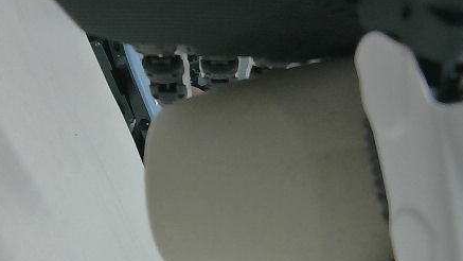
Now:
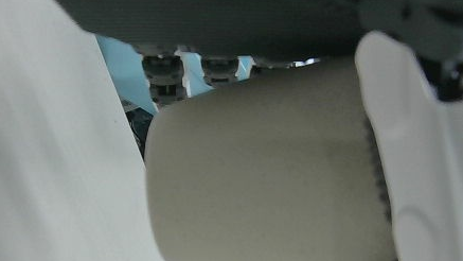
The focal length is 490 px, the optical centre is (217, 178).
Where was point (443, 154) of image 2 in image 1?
moved
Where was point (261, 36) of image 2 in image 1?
on the gripper
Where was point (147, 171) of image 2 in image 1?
moved
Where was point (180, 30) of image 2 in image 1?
on the gripper
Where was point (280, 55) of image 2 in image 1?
on the gripper
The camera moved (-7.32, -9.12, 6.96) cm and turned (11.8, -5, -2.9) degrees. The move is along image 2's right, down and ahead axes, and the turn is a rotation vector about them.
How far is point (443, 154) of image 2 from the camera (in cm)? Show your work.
Match in image 1: it moved, so can't triangulate
Depth ≈ 7.2 cm
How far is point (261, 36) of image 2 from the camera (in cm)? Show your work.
Match in image 1: it moves with the camera, so can't triangulate
Depth ≈ 8.9 cm
